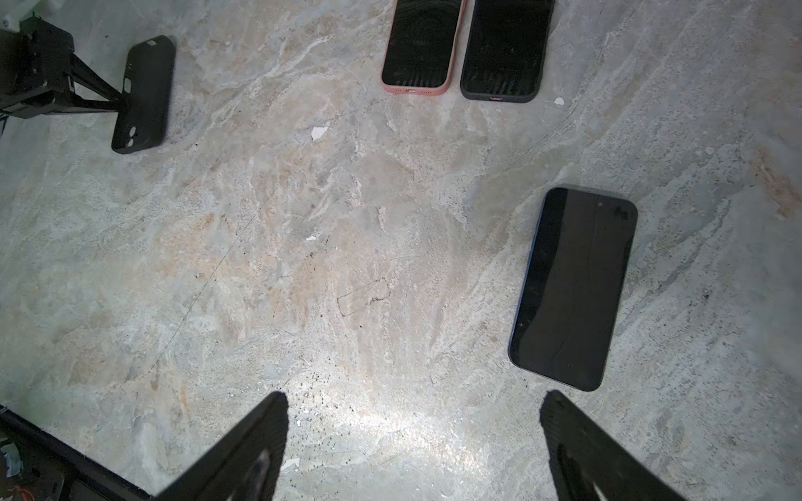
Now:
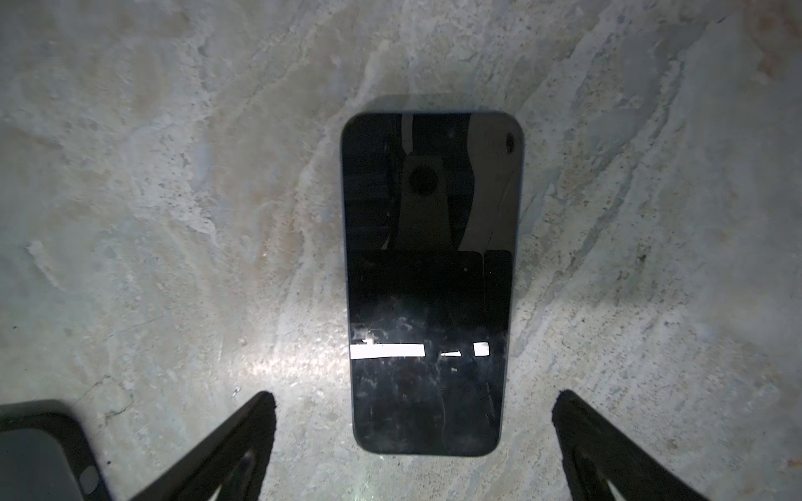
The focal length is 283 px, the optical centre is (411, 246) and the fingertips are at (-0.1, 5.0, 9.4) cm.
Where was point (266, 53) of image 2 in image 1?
[515, 157]
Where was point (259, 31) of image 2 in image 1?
[515, 148]
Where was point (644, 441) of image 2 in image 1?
[708, 430]
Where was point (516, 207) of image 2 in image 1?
[629, 249]
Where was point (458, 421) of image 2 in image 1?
[576, 361]
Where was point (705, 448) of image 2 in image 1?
[761, 454]
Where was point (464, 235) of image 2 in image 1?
[595, 255]
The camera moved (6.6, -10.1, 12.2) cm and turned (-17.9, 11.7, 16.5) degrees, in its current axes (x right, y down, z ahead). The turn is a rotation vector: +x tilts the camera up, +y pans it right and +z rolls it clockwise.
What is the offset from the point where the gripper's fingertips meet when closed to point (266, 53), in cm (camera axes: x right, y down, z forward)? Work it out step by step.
Same point in image 1: (515, 157)
Lens distortion: small
Without the rotation = (515, 157) rotated by (17.9, -11.7, -16.5) degrees = (420, 31)
Parallax in x = 420 − 266 = 154 px
Pixels from centre = 420 − 411 = 9 px
Depth = (focal length × move right − pixels from centre × move ahead) / parallax = (283 × 6.6 − 9 × 12.2) / 154 = (1867.8 − 109.8) / 154 = 1758 / 154 = 11.4 cm
Right of the camera ≈ -5.9 cm
Down from the camera ≈ -7.3 cm
Offset = (right, down, depth) − fingertips = (-5.9, -7.3, 11.4) − (-0.1, 5.0, 9.4) = (-5.8, -12.3, 2.0) cm
Is that point where the fingertips would close? no
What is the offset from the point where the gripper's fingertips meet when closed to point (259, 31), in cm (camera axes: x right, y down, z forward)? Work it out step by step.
Same point in image 1: (515, 148)
Lens distortion: small
Without the rotation = (515, 148) rotated by (17.9, -11.7, -16.5) degrees = (417, 19)
Parallax in x = 417 − 259 = 158 px
Pixels from centre = 417 − 411 = 6 px
Depth = (focal length × move right − pixels from centre × move ahead) / parallax = (283 × 6.6 − 6 × 12.2) / 158 = (1867.8 − 73.2) / 158 = 1794.6 / 158 = 11.4 cm
Right of the camera ≈ -6.2 cm
Down from the camera ≈ -8.2 cm
Offset = (right, down, depth) − fingertips = (-6.2, -8.2, 11.4) − (-0.1, 5.0, 9.4) = (-6.1, -13.2, 2.0) cm
Is that point where the fingertips would close? no
